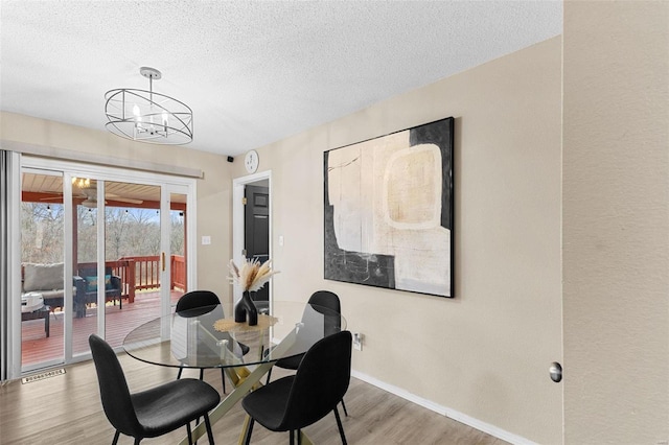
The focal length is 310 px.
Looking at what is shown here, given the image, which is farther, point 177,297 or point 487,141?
point 177,297

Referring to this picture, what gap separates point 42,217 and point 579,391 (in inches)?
168

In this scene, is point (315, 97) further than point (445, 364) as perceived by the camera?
Yes

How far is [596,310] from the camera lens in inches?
20.6

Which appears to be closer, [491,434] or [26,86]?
[491,434]

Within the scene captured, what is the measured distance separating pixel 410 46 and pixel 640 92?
1691 millimetres

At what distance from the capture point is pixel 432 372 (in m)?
2.32

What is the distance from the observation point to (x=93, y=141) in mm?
3354

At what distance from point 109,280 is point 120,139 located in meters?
1.63

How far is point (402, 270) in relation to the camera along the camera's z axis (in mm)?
2479

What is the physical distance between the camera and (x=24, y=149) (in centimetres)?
291

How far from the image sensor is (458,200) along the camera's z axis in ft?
7.27

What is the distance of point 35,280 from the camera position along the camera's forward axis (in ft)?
10.0

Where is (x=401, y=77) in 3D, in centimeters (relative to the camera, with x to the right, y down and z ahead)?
(51, -109, 230)

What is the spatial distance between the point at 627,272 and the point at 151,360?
2.02 meters

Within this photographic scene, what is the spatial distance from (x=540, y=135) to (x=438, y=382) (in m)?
1.84

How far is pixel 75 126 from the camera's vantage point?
3.24 m

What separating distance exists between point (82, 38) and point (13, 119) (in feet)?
6.14

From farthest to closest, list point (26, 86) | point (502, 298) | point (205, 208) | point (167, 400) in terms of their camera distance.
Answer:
1. point (205, 208)
2. point (26, 86)
3. point (502, 298)
4. point (167, 400)

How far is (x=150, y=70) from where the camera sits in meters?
2.14

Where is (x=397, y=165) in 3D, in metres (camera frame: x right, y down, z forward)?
(0.52, -0.47, 2.53)

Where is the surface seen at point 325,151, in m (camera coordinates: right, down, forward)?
(-0.09, -0.73, 3.19)

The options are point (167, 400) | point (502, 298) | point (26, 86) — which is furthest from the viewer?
point (26, 86)
